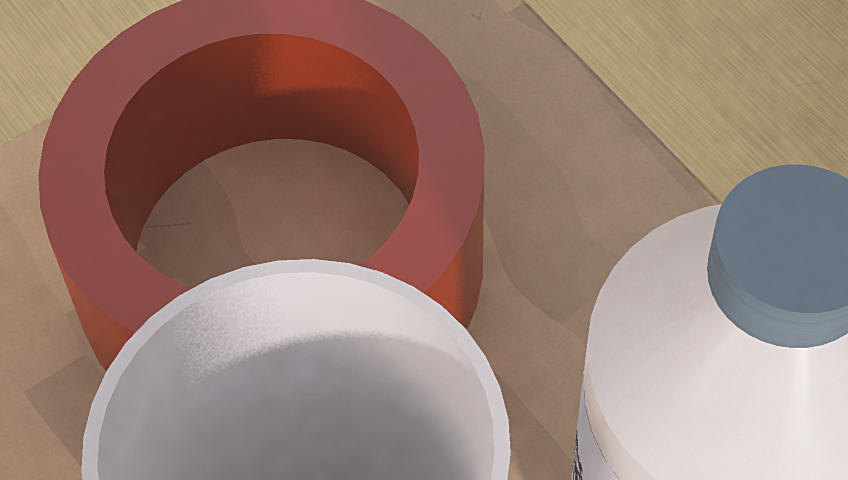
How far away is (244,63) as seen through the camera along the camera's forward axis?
0.49 m

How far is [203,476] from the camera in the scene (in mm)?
417

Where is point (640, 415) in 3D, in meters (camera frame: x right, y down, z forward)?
(0.041, 0.033, 0.355)

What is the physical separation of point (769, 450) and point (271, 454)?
0.13 metres

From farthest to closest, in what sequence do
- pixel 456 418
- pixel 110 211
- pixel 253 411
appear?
pixel 110 211, pixel 253 411, pixel 456 418

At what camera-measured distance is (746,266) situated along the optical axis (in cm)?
32.6

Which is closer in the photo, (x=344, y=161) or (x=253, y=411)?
(x=253, y=411)

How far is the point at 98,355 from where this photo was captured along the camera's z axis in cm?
47.8

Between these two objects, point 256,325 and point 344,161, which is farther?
point 344,161

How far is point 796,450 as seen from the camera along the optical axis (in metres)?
0.34

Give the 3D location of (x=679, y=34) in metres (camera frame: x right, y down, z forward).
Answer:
(0.176, -0.141, 1.305)

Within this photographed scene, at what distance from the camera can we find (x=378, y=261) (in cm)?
44.2

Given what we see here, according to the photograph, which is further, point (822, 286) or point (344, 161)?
point (344, 161)

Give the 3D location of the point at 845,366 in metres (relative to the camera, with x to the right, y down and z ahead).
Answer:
(0.076, 0.023, 0.340)

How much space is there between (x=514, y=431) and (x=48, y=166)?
131 millimetres

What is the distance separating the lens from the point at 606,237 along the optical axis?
50.0cm

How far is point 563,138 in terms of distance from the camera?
516 mm

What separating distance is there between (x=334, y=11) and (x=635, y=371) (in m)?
0.16

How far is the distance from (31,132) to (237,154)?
2.27 inches

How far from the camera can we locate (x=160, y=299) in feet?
1.44

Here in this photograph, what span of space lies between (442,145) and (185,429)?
0.332 ft

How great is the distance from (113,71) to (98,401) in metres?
0.13

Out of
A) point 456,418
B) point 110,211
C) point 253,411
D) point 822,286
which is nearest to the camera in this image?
point 822,286
